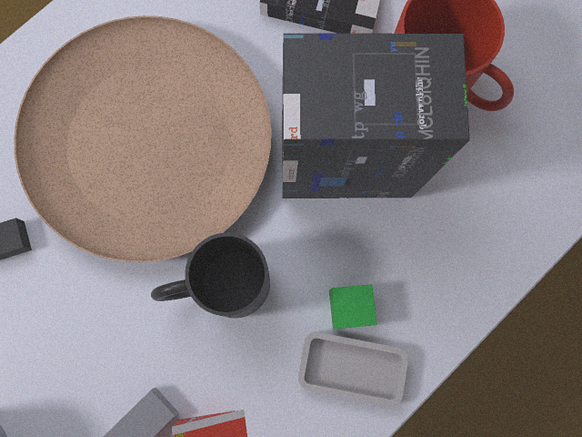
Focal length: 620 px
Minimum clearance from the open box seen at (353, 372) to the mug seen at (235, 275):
51 mm
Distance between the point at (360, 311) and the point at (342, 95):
215 mm
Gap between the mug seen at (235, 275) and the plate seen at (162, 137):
8 mm
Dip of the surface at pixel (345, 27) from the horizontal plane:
89 deg
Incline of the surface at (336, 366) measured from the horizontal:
0 deg
